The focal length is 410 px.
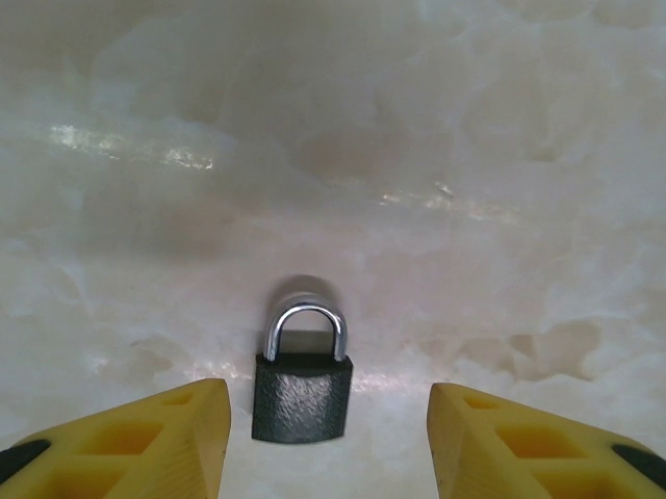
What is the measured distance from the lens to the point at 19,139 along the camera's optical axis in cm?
11.0

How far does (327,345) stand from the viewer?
0.463 ft

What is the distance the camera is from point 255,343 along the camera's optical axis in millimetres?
137

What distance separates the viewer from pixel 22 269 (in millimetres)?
119

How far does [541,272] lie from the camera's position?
0.15 meters

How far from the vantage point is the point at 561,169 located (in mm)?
138

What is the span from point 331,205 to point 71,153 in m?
0.07

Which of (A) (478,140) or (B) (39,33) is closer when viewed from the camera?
(B) (39,33)

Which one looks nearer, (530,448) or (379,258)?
(530,448)

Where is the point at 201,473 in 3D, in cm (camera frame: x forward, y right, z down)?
(7.3, -2.3, 4.0)

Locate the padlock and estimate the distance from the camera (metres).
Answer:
(303, 393), 0.132 metres

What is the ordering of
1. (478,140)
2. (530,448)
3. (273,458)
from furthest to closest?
(273,458) → (478,140) → (530,448)

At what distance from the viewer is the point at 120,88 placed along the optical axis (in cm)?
11.0

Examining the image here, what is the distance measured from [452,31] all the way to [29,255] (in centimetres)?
14.0

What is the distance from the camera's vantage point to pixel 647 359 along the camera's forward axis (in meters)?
0.17

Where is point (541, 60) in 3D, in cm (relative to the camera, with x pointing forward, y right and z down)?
(12.7, 6.7, -6.0)

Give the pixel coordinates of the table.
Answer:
(500, 156)

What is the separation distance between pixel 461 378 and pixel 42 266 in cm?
14.7

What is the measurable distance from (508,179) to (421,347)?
66 mm
